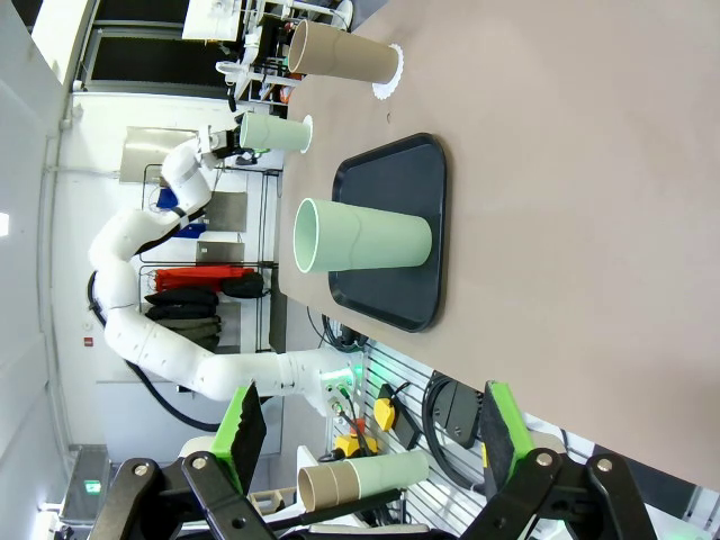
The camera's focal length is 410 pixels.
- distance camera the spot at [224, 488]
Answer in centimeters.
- 8.8 centimeters
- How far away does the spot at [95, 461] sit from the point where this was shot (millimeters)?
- 3652 millimeters
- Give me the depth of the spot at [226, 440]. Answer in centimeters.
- 10.9 centimeters
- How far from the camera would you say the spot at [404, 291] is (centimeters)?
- 56.6 centimeters
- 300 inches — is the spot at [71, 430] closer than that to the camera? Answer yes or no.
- yes
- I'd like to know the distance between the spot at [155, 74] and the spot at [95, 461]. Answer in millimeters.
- 4451 millimeters
